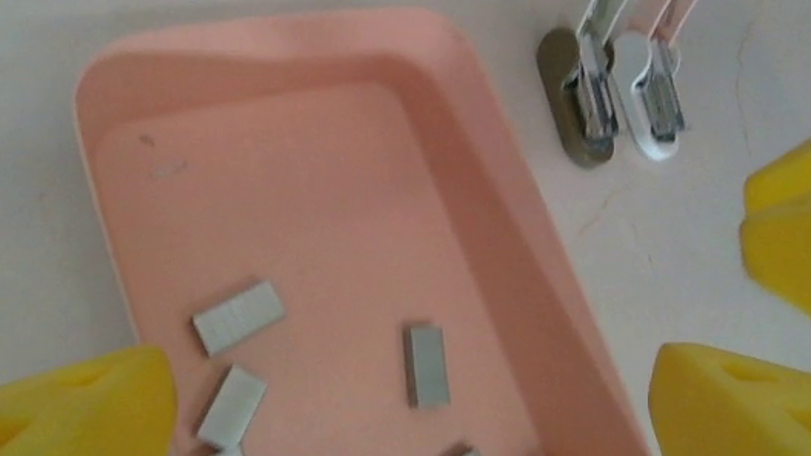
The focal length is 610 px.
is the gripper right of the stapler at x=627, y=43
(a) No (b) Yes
(a) No

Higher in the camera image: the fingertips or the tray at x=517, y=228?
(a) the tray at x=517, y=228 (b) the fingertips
(a) the tray at x=517, y=228

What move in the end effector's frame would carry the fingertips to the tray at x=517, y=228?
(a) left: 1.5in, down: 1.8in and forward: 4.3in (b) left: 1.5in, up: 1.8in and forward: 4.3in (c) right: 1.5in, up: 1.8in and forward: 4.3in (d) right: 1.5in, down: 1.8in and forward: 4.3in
(d) right: 1.5in, down: 1.8in and forward: 4.3in

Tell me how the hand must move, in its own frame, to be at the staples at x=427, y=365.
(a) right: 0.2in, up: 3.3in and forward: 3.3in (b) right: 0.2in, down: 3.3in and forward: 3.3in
(b) right: 0.2in, down: 3.3in and forward: 3.3in

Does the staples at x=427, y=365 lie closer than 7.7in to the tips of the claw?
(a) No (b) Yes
(b) Yes

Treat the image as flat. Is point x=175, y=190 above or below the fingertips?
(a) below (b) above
(b) above

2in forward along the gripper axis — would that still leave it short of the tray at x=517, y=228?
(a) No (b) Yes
(b) Yes

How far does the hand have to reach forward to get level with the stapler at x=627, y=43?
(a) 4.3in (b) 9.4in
(b) 9.4in

